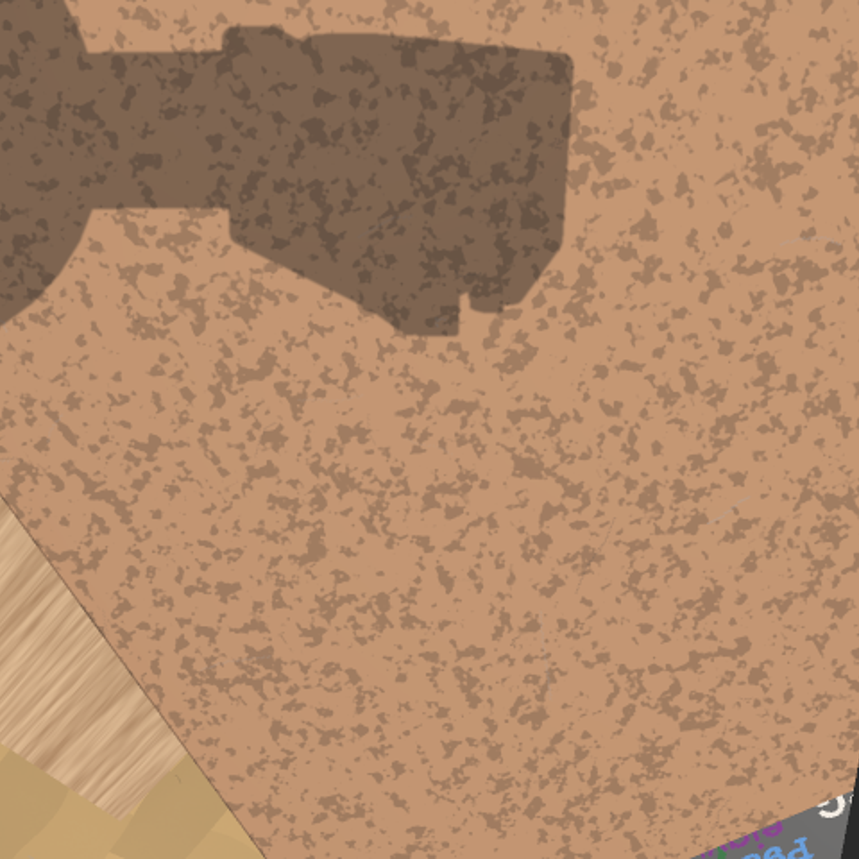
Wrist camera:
Measured left/right from the fingertips, the box at (487, 376) sits 2.4 centimetres right.
The arm's lateral step to align the jaws with the surface at (680, 319) is 5.2 centimetres right.
To land the fingertips on the surface at (206, 289), translate the gripper 1.8 centimetres left, 2.3 centimetres up and 8.6 centimetres forward.
In the gripper frame, the vertical correction needed to align with the box at (487, 376) is 0.9 centimetres up.
The lateral shift required before the jaws line up with the surface at (847, 761) is 8.9 centimetres right.
The fingertips would draw even with the box at (487, 376) after a forward move of 8.5 centimetres.
Judging by eye, the surface at (680, 319) is 18.7 centimetres from the camera.
The estimated depth of the surface at (847, 761) from the camera is 21.6 centimetres.
